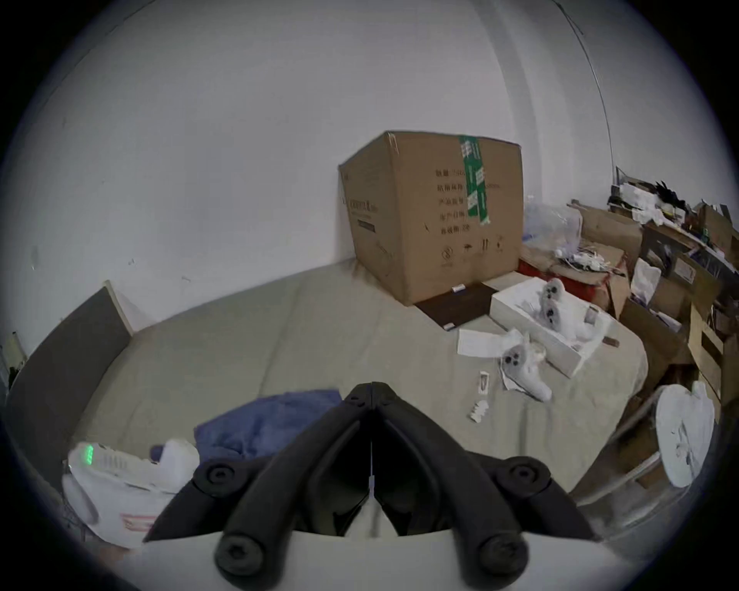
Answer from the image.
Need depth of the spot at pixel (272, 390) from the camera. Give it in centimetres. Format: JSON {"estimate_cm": 41}
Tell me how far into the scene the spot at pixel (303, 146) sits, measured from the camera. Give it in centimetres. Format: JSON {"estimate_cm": 85}
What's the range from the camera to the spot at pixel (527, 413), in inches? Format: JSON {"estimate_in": 11}
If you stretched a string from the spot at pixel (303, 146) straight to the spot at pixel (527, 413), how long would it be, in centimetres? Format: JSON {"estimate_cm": 123}
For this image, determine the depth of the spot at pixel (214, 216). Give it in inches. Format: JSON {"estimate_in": 33}
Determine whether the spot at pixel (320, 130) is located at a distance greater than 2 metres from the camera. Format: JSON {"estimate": false}
